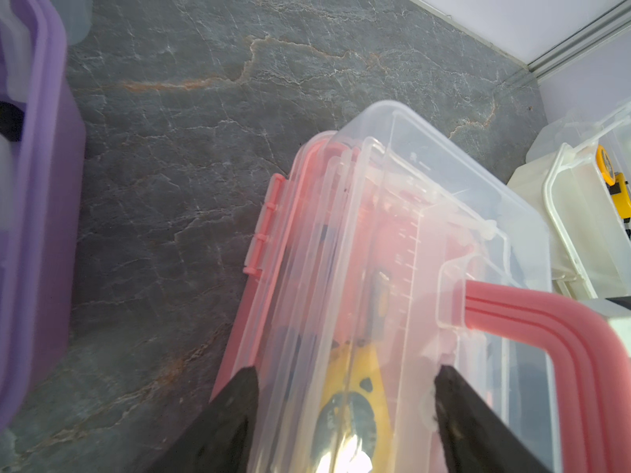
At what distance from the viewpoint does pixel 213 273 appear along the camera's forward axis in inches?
7.21

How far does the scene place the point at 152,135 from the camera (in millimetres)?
182

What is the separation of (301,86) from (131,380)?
0.768ft

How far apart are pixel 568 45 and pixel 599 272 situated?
0.446m

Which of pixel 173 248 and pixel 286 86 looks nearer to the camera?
pixel 173 248

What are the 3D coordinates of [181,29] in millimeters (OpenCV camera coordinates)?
(-96, -141, 202)

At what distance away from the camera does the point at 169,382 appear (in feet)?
0.536

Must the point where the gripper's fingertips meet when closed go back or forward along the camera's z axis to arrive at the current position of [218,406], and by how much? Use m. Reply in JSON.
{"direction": "back", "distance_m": 0.018}

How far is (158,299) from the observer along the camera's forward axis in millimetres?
168

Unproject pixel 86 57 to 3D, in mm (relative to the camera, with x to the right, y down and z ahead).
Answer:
(-137, -101, 173)

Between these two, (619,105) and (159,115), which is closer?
(159,115)

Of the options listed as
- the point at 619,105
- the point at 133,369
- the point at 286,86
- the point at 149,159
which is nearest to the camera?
the point at 133,369

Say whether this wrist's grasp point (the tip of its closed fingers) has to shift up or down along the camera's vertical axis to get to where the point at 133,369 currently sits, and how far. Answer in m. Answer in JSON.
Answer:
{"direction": "down", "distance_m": 0.019}

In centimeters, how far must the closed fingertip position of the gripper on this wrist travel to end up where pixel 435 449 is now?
9.7

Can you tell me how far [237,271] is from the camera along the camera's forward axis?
0.623ft

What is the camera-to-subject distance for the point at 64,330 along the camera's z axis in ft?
0.466

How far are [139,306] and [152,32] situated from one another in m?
0.172

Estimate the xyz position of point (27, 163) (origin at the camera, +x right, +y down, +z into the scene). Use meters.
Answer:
(-0.094, -0.022, 0.096)

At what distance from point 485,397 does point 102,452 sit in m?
0.224

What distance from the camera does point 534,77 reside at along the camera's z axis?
53.1cm

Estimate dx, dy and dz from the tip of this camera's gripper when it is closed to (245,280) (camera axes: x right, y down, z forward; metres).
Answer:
(-0.057, -0.020, 0.095)

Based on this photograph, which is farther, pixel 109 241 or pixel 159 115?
pixel 159 115

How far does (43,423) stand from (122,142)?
0.464 ft

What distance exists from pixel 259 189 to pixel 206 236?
0.051 m

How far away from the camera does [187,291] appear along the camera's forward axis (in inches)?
6.90

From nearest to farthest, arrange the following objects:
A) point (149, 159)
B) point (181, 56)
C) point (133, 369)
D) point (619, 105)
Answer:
point (133, 369) < point (149, 159) < point (181, 56) < point (619, 105)

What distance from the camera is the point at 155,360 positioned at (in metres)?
0.162
